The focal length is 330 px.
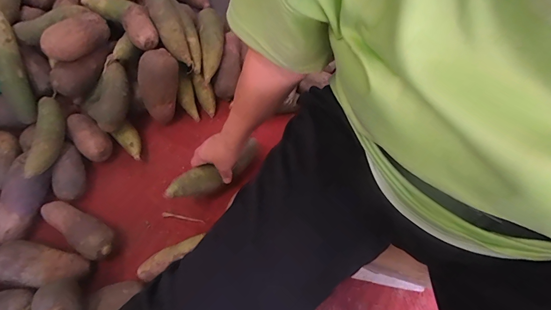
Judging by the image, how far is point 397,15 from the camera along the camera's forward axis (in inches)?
8.29

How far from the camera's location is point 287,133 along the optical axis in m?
0.387

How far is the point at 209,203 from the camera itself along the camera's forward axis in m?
0.709

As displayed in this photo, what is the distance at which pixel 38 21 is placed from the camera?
2.378ft

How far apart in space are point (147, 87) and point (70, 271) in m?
0.409

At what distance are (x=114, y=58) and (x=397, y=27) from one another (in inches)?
28.34

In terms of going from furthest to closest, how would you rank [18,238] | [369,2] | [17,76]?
[17,76] → [18,238] → [369,2]

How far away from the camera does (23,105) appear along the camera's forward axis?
69.1cm

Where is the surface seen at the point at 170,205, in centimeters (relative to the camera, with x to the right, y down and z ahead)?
(-23.0, 11.1, 69.9)

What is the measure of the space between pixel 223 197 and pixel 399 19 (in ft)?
1.851

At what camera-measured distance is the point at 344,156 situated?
0.342 metres

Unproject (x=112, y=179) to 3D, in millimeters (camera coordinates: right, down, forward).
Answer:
(-360, 53, 697)

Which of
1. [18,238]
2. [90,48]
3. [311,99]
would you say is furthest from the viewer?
[90,48]

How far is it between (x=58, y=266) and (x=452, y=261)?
62.7 cm

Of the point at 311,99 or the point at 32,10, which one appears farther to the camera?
the point at 32,10

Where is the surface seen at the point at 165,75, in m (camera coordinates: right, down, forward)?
(-0.238, -0.170, 0.706)

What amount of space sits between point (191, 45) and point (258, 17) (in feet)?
1.530

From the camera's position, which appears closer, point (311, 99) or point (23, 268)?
point (311, 99)

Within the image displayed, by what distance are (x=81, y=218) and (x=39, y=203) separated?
4.05 inches

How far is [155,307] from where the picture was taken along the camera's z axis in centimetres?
23.9

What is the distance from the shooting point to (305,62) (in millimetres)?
367

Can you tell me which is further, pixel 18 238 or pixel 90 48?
pixel 90 48

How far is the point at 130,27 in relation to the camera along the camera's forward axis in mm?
730
